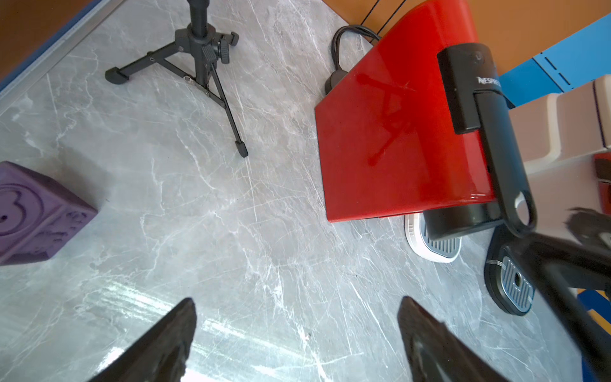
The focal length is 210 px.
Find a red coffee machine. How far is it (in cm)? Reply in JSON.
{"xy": [418, 146], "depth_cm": 19.4}
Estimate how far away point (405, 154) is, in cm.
20.6
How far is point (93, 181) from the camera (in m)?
0.227
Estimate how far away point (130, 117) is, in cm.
25.1
